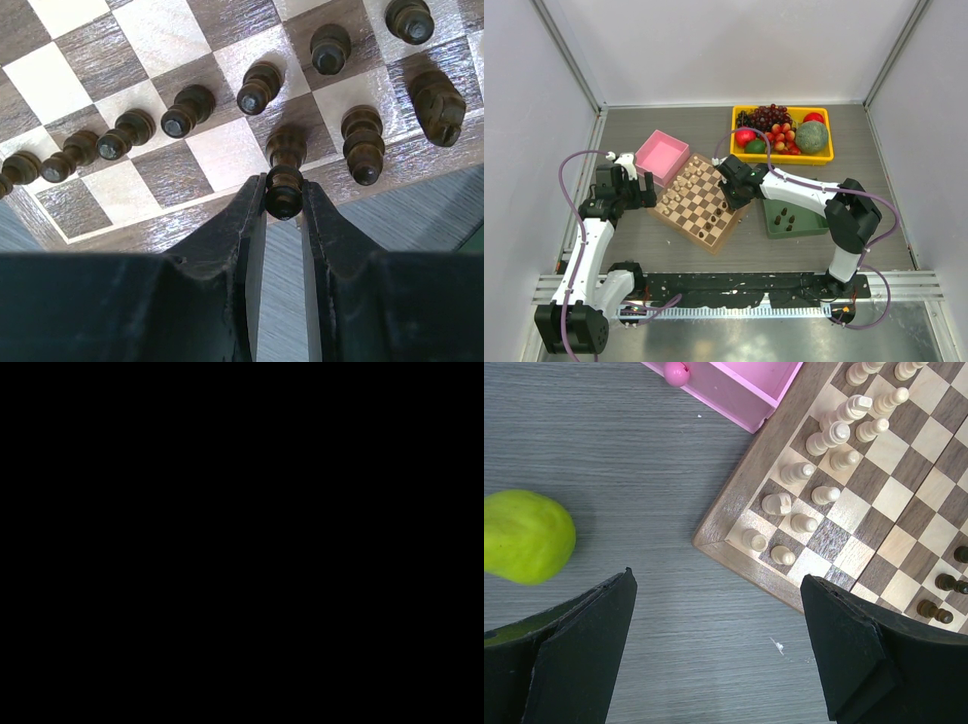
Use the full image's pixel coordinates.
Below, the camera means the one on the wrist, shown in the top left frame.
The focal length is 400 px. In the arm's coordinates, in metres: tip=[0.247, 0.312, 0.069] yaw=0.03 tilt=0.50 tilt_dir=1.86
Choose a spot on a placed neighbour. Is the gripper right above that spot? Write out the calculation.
Placed neighbour: at (361, 144)
Where the gripper would land: (283, 189)
Gap right in the picture ~ 0.028 m
Gap up in the picture ~ 0.022 m
Picture right, in the arm's axes = (cos(yaw), sin(yaw)) = (cos(0.03), sin(0.03)) = (1.000, 0.030)
Picture up, in the arm's axes = (-sin(yaw), cos(yaw)) = (-0.030, 1.000)
Move = gap right * picture right + gap up * picture up = 0.028 * (1.000, 0.030) + 0.022 * (-0.030, 1.000) = (0.027, 0.023) m
Target = tip + move = (0.247, 0.312) + (0.027, 0.023) = (0.274, 0.335) m
Distance to move = sqrt(0.027**2 + 0.023**2) = 0.035 m
Lined up (within 0.02 m)? 0.035 >= 0.02, so no
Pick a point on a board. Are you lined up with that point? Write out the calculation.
Board: at (82, 9)
Where the gripper would land: (283, 189)
Gap right in the picture ~ -0.083 m
Gap up in the picture ~ 0.062 m
Picture right, in the arm's axes = (cos(yaw), sin(yaw)) = (cos(0.03), sin(0.03)) = (1.000, 0.030)
Picture up, in the arm's axes = (-sin(yaw), cos(yaw)) = (-0.030, 1.000)
Move = gap right * picture right + gap up * picture up = -0.083 * (1.000, 0.030) + 0.062 * (-0.030, 1.000) = (-0.085, 0.060) m
Target = tip + move = (0.247, 0.312) + (-0.085, 0.060) = (0.162, 0.372) m
Distance to move = sqrt((-0.085)**2 + 0.060**2) = 0.104 m
Lined up (within 0.02 m)? 0.104 >= 0.02, so no
